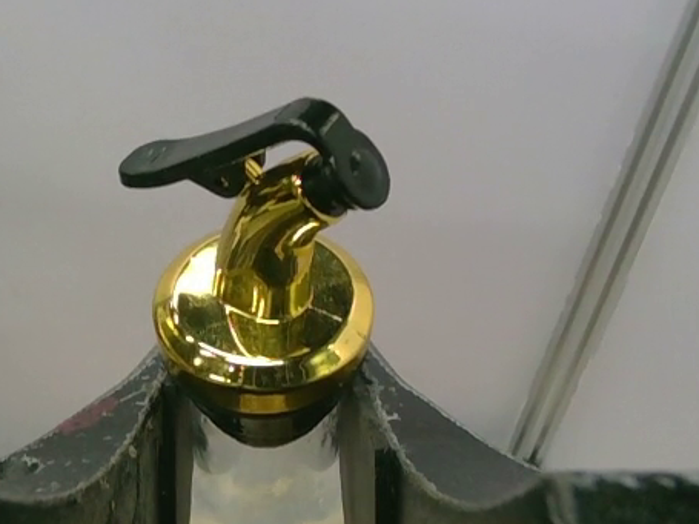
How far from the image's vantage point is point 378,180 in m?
0.082

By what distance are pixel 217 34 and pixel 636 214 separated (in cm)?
41.9

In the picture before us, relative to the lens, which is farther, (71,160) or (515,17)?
(515,17)

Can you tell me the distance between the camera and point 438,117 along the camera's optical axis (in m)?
0.560

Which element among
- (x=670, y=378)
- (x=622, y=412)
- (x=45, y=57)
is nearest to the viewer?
(x=45, y=57)

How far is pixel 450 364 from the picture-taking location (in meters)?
0.705

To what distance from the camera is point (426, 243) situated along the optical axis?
0.621 meters

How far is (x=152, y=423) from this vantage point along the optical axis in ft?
0.302

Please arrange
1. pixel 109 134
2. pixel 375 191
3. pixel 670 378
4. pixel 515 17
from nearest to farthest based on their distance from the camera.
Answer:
pixel 375 191, pixel 109 134, pixel 515 17, pixel 670 378

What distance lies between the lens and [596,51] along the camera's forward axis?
1.864ft

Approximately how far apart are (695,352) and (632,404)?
9.2 cm

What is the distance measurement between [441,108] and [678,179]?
0.231 metres

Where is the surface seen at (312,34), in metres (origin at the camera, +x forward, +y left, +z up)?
(0.497, 0.029, 0.171)

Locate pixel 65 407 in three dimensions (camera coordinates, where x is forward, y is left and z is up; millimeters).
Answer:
(602, 267, -137)

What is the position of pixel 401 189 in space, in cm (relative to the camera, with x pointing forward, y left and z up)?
(58.5, -4.4, 6.3)

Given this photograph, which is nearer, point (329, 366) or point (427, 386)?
point (329, 366)

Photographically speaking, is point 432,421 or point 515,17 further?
point 515,17

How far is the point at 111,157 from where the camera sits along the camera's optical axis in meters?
0.499

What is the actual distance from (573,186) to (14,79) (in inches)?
19.06

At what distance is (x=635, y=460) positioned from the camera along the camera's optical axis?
25.79 inches

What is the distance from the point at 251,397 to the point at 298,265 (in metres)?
0.023

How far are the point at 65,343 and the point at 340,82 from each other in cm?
32.7

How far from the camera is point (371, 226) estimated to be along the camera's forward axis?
0.595m
